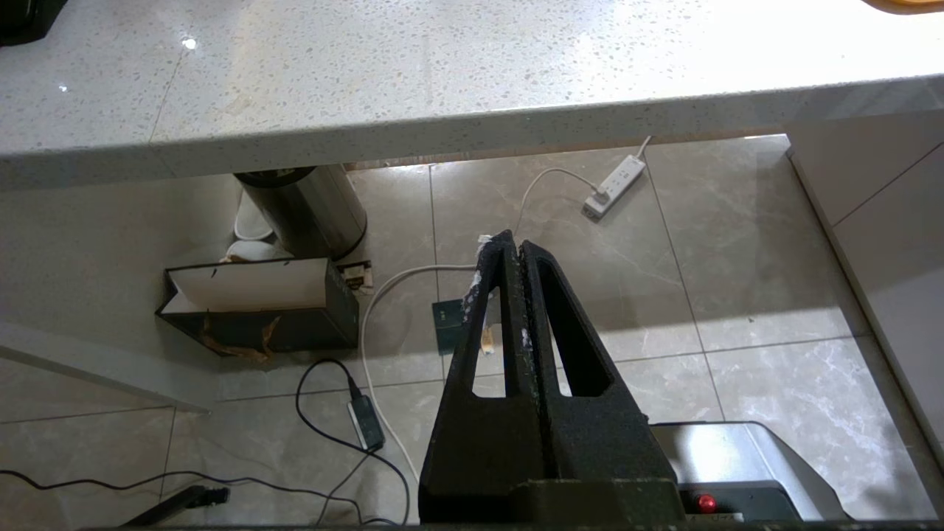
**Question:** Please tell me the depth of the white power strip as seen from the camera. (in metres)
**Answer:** 1.267

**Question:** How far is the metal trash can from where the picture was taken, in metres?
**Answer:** 1.073

